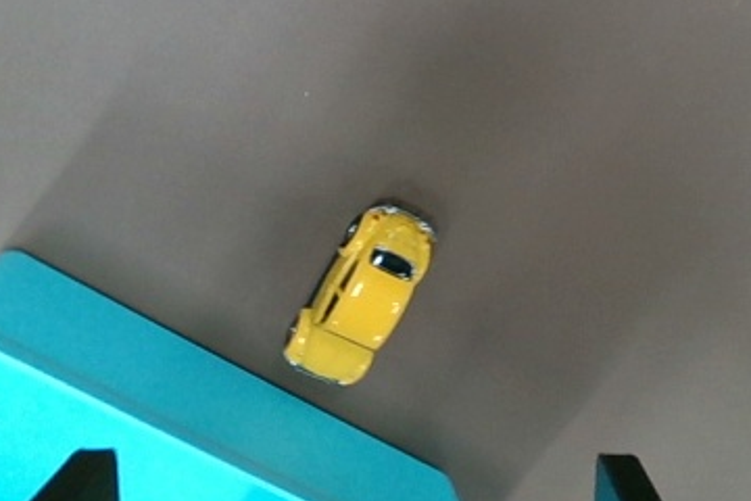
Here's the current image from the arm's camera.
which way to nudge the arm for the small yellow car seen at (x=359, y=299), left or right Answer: Left
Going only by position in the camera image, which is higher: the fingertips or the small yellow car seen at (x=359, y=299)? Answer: The small yellow car seen at (x=359, y=299)
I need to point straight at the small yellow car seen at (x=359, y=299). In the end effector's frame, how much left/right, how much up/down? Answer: Left: 0.7 inches, then down: 1.3 inches
